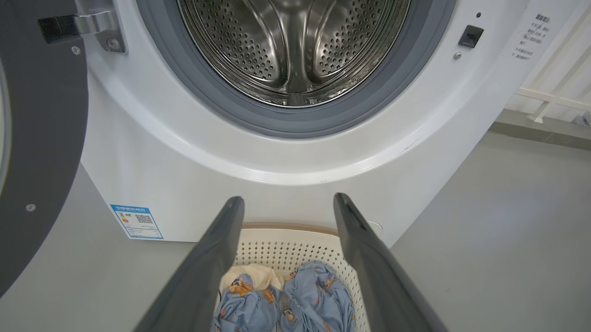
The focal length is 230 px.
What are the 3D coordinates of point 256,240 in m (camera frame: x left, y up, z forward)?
(0.068, -0.146, 0.412)

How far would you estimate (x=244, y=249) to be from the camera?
417 mm

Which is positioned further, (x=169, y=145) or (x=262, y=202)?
(x=262, y=202)

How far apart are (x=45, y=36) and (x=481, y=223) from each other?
3.110 ft

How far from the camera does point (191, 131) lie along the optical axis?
0.31 meters

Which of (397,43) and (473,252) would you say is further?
(473,252)

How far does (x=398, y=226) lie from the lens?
1.526 ft

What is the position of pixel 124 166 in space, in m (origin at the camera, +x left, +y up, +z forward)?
(0.246, -0.008, 0.327)

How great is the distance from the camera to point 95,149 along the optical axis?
0.30 meters

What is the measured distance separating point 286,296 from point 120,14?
463mm

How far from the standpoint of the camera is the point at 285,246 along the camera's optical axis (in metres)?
0.43

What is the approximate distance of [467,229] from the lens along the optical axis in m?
0.63

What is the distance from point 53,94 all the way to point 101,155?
15.3cm

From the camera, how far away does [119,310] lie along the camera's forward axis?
0.38 metres

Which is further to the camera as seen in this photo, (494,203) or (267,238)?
(494,203)

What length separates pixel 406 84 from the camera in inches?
11.16

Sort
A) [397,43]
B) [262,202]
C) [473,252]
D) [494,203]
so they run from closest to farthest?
[397,43]
[262,202]
[473,252]
[494,203]

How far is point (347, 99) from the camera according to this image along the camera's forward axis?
31.0 centimetres

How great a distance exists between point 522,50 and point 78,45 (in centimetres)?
45.6

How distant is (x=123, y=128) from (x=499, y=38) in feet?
1.51

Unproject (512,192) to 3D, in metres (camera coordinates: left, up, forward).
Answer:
(-0.806, -0.116, 0.801)

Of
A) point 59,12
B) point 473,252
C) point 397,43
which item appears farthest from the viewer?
point 473,252

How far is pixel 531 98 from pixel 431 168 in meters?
1.47
